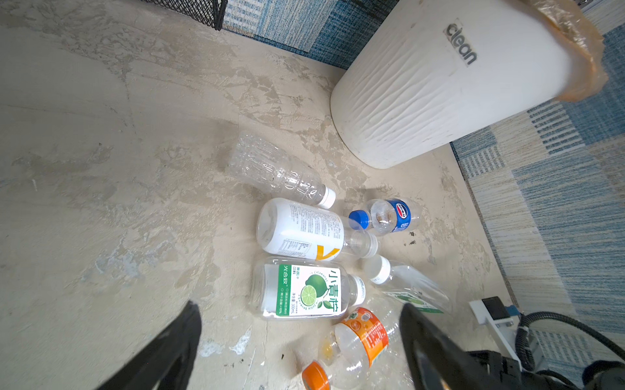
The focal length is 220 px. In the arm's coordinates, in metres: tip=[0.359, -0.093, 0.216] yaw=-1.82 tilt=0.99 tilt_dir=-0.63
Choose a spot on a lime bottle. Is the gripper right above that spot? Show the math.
Lime bottle: pixel (298, 289)
Where the gripper would land: (219, 301)
Offset right in the picture ≈ 0.082 m
Offset up in the picture ≈ 0.013 m
Picture right, in the arm's axes = (cos(yaw), sin(yaw)) = (cos(-1.82), sin(-1.82)) = (-0.247, -0.969)
Picture up, in the arm's axes = (-sin(yaw), cos(yaw)) = (0.969, -0.247)
Move = offset right · picture right + offset up · picture up = 0.082 · (-0.247, -0.969) + 0.013 · (0.969, -0.247) = (-0.008, -0.083) m
New position = tip + move = (0.359, -0.093) + (-0.008, -0.083) = (0.351, -0.176) m
Length of the move = √((-0.008)² + (-0.083)²) = 0.083 m
Lined up (within 0.02 m)? 0.083 ≥ 0.02, so no
